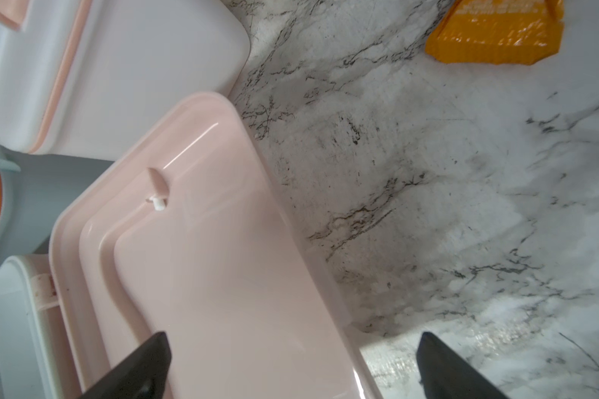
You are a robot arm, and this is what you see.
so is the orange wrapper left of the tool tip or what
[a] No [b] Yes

a

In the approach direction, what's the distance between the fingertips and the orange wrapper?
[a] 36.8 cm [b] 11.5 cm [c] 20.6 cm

b

